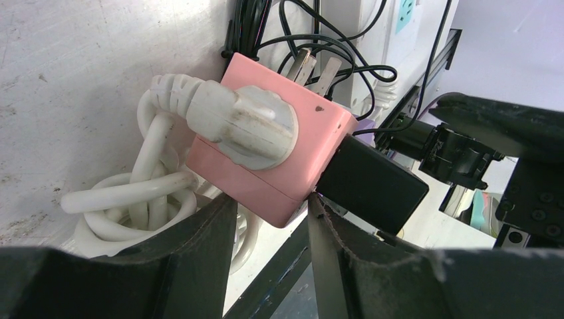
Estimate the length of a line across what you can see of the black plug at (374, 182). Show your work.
Real size: about 3.0 cm
Edges: (355, 214), (389, 159)
Apparent size = sqrt((389 - 355)^2 + (214 - 159)^2) = 65 px
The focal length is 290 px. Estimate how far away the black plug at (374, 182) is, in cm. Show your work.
Distance from the camera = focal length * real size / apparent size = 290 * 3.0 / 65 = 13.4 cm
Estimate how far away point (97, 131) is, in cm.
11.7
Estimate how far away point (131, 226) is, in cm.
11.6
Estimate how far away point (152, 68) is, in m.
0.125
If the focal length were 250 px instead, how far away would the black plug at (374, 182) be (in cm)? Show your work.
Distance from the camera = focal length * real size / apparent size = 250 * 3.0 / 65 = 11.5 cm
